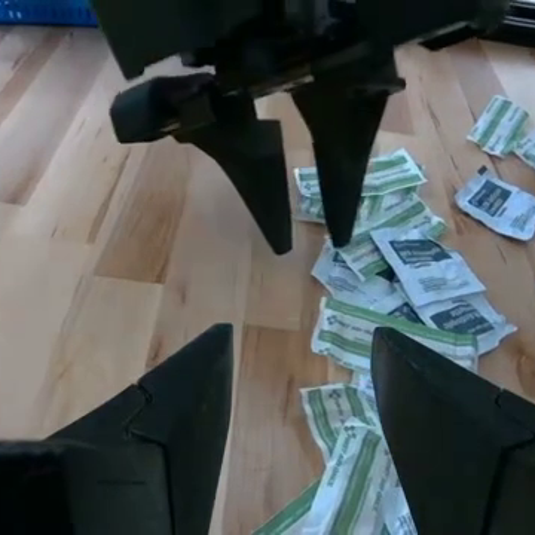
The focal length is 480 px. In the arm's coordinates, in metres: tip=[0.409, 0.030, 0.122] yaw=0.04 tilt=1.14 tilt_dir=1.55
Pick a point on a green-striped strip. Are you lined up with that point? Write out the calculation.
Green-striped strip: at (294, 511)
Going straight down, the gripper lands at: (259, 524)
Gap right in the image ~ 0.014 m
Gap up in the image ~ 0.004 m
Image right, in the arm's axes = (cos(yaw), sin(yaw)) = (cos(0.04), sin(0.04)) = (0.999, 0.040)
Image up, in the arm's axes = (-sin(yaw), cos(yaw)) = (-0.040, 0.999)
Move = gap right * image right + gap up * image up = 0.014 * (0.999, 0.040) + 0.004 * (-0.040, 0.999) = (0.014, 0.005) m
Goal = tip + move = (0.409, 0.030) + (0.014, 0.005) = (0.423, 0.035) m
Distance to move = sqrt(0.014**2 + 0.005**2) = 0.015 m
Lined up (within 0.02 m)? 0.015 < 0.02, so yes
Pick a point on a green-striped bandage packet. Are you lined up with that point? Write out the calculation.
Green-striped bandage packet: at (495, 133)
Going straight down, the gripper lands at: (259, 524)
Gap right in the image ~ 0.190 m
Gap up in the image ~ 0.296 m
Image right, in the arm's axes = (cos(yaw), sin(yaw)) = (cos(0.04), sin(0.04)) = (0.999, 0.040)
Image up, in the arm's axes = (-sin(yaw), cos(yaw)) = (-0.040, 0.999)
Move = gap right * image right + gap up * image up = 0.190 * (0.999, 0.040) + 0.296 * (-0.040, 0.999) = (0.178, 0.303) m
Goal = tip + move = (0.409, 0.030) + (0.178, 0.303) = (0.587, 0.333) m
Distance to move = sqrt(0.178**2 + 0.303**2) = 0.351 m
Lined up (within 0.02 m)? 0.351 >= 0.02, so no
